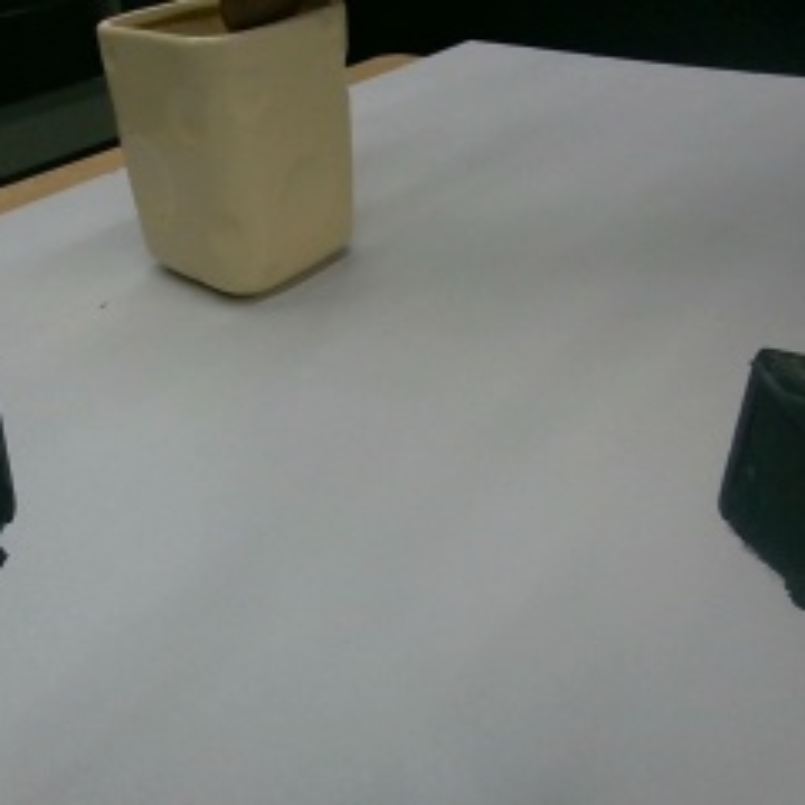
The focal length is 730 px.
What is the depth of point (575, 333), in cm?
29.5
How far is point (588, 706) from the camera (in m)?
0.170
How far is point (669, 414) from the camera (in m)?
0.252
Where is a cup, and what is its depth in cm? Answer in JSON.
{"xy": [253, 159], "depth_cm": 28.3}
